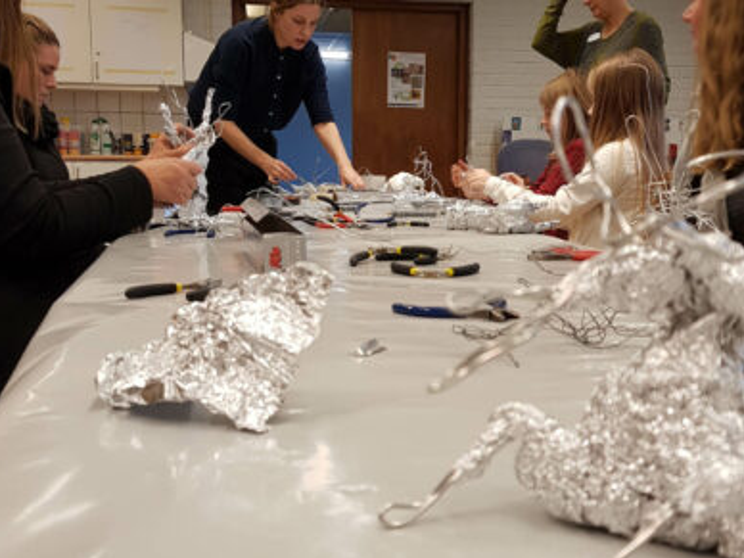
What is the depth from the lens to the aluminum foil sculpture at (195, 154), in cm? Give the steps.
Edges: (213, 88), (194, 227)
Real span across the view ≈ 32.5 cm
Apparent span = √((213 − 194)² + (227 − 88)²) = 140 px
Focal length ≈ 740 px
Depth = focal length × real span ÷ apparent span = 740 × 32.5 ÷ 140 = 171.8 cm
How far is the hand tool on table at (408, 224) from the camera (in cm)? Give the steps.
Edges: (386, 223), (429, 223)
Real span across the view ≈ 11.2 cm
Apparent span = 429 − 386 = 43 px
Depth = focal length × real span ÷ apparent span = 740 × 11.2 ÷ 43 = 192.7 cm
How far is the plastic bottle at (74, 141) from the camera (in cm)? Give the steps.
Edges: (72, 126), (72, 156)
Real span across the view ≈ 17.5 cm
Apparent span = 156 − 126 = 30 px
Depth = focal length × real span ÷ apparent span = 740 × 17.5 ÷ 30 = 431.7 cm
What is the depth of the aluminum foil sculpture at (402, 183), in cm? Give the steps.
Edges: (385, 186), (424, 184)
Real span across the view ≈ 15.3 cm
Apparent span = √((424 − 385)² + (186 − 184)²) = 39 px
Depth = focal length × real span ÷ apparent span = 740 × 15.3 ÷ 39 = 290.3 cm
